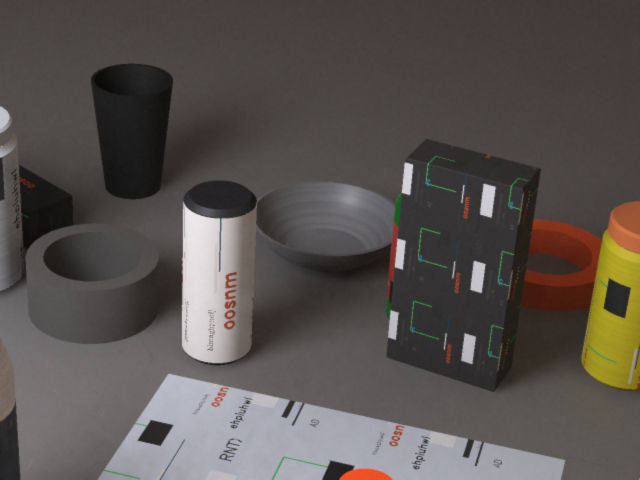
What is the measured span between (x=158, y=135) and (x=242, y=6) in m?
0.50

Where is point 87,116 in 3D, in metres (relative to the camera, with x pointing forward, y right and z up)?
(1.454, -0.234, 0.124)

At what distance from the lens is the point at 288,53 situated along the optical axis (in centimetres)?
162.6

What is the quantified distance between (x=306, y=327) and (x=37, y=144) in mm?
398

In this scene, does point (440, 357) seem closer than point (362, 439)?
No

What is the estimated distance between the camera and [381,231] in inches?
49.26

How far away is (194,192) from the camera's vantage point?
104.3cm

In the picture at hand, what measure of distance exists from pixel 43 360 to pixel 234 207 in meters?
0.19

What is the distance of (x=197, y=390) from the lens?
41.74 inches

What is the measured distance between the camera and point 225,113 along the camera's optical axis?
4.851ft

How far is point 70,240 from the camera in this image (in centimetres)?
115.4

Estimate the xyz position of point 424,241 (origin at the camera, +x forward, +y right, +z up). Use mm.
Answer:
(1049, 76, -1)

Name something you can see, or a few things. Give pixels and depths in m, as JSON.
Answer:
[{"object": "can", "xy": [218, 271], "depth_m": 1.044}]

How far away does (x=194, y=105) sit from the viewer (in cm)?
149.1

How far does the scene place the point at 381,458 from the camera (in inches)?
39.50

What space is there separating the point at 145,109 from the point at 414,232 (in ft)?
1.06

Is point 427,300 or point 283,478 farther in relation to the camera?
point 427,300

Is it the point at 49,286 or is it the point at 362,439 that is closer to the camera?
the point at 362,439
